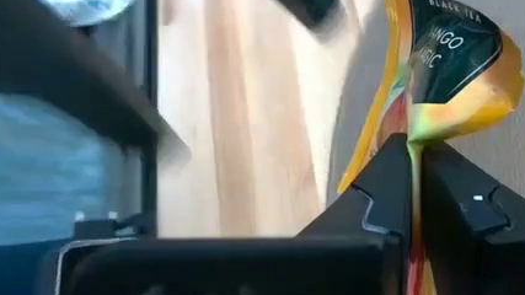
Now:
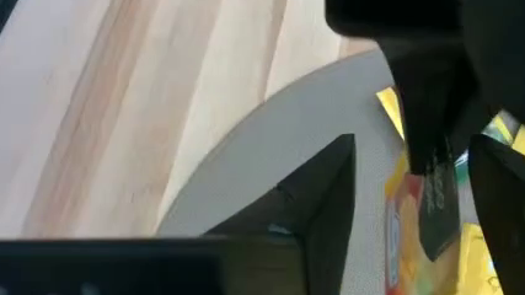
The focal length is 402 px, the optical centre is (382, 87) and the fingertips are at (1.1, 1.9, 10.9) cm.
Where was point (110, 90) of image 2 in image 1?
[235, 114]
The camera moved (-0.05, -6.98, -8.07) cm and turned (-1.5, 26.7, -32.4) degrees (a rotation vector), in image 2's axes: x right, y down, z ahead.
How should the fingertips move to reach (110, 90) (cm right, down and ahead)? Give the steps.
Same point in image 1: (235, 114)
Lens distortion: small
Without the rotation = (235, 114) rotated by (1.5, -26.7, 32.4) degrees = (-17, -67)
Disparity in y = -67 - 90 = -157 px
Pixels from centre = -67 - 87 = -154 px
Depth = (focal length * move down - pixels from centre * move ahead) / disparity = (402 * (-6.98) - (-154) * (-8.07)) / (-157) = (-2805.96 - 1242.78) / (-157) = -4048.74 / (-157) = 25.8 cm
Right of the camera ≈ -17.7 cm
Down from the camera ≈ 0.2 cm
Offset = (right, down, depth) - fingertips = (-17.7, 0.2, 25.8) - (1.1, 1.9, 10.9) = (-18.8, -1.7, 14.9) cm
If I closed now, would that point be between the fingertips? no
